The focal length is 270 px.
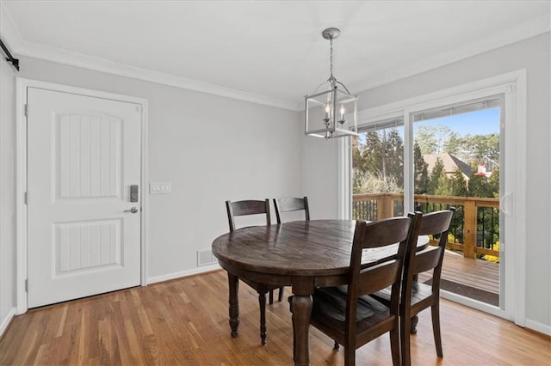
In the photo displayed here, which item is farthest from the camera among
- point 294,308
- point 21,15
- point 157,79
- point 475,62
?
point 157,79

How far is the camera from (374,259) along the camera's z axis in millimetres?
1470

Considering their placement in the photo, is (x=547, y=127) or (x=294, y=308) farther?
(x=547, y=127)

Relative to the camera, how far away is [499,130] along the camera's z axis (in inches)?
92.0

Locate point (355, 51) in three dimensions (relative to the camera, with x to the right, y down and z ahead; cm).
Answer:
(75, -123, 256)

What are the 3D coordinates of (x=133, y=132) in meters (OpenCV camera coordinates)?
(-1.53, -0.54, 2.92)

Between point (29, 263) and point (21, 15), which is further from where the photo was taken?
point (29, 263)

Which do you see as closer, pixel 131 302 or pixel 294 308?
pixel 294 308

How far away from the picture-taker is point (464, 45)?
2406mm

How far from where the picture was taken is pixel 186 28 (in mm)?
2162

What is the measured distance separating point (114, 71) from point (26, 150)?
110cm

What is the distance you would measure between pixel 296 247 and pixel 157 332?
1319 millimetres

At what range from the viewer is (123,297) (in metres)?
2.69

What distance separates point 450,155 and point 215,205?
8.82 feet

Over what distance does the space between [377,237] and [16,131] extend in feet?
9.80

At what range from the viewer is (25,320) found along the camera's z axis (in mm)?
2256

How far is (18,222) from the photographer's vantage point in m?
2.36

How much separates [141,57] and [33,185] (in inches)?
60.3

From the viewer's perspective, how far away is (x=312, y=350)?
1860 mm

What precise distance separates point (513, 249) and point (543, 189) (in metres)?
0.52

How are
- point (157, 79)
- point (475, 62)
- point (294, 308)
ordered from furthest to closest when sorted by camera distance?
1. point (157, 79)
2. point (475, 62)
3. point (294, 308)

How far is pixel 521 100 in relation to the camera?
2.13 metres

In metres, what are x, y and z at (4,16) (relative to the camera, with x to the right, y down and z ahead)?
(-1.95, -1.20, 1.96)
